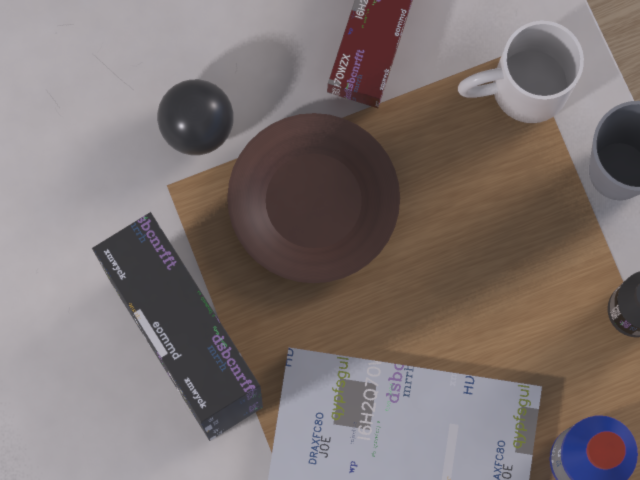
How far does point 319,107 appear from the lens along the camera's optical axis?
197.2 cm

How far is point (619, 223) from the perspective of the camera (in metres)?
1.96

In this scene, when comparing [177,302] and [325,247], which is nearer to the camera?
[177,302]

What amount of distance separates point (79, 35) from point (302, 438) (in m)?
0.41

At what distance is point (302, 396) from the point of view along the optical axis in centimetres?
191.5

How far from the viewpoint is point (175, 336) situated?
5.689 feet

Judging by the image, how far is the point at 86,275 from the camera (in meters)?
1.95

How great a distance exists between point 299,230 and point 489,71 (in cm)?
21.9

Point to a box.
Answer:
[180,326]

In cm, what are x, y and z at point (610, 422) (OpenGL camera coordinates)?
(24.0, -15.1, -183.2)

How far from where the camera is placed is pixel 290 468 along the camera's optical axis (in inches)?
75.00

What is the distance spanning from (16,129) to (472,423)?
478 millimetres

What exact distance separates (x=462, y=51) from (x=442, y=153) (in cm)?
9.5

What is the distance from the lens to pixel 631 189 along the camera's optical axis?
1853 millimetres

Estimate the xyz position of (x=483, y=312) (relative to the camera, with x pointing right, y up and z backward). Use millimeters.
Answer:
(143, -63, -1945)

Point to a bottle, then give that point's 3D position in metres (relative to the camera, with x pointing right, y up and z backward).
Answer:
(594,451), at (0.222, -0.171, -1.795)

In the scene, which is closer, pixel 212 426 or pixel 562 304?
pixel 212 426

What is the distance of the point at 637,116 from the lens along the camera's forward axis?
1.89 meters
